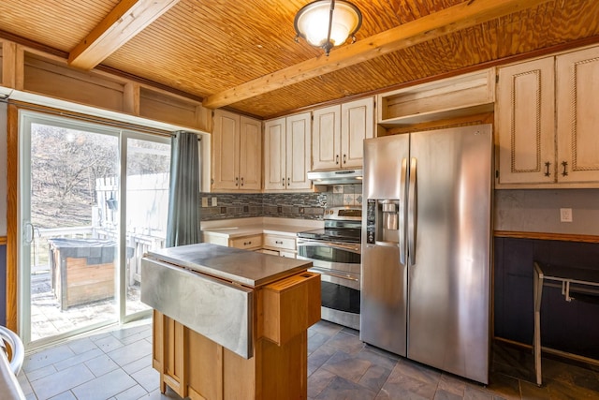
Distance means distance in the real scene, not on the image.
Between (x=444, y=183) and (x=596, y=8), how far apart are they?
4.36 feet

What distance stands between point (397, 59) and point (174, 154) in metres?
2.51

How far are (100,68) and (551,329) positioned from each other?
4499 mm

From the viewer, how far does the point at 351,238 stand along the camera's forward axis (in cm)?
285

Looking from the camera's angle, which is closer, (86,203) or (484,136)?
(484,136)

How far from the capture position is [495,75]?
2.35m

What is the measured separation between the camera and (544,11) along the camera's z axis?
1.76 meters

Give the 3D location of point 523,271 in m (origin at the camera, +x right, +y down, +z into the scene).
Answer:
(1.97, 0.63, 2.50)

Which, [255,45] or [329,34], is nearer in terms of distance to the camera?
[329,34]

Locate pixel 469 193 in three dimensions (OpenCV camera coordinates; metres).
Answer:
(1.22, -0.05, 2.04)

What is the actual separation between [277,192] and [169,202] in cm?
136

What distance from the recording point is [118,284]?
3.00 m

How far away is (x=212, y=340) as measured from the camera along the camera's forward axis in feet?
4.97

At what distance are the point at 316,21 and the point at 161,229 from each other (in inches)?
112

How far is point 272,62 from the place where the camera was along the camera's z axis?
2480 mm

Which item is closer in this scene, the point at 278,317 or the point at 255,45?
the point at 278,317

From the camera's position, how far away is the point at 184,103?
3412mm

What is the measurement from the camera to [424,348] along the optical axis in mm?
2236

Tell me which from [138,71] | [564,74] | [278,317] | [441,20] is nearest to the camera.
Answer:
[278,317]

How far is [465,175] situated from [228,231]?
2497 mm

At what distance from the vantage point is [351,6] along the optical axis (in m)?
1.50

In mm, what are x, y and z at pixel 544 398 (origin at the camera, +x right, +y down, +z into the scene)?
(1636, 1326, 1901)

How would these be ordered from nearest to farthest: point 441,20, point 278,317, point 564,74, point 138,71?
point 278,317 → point 441,20 → point 564,74 → point 138,71
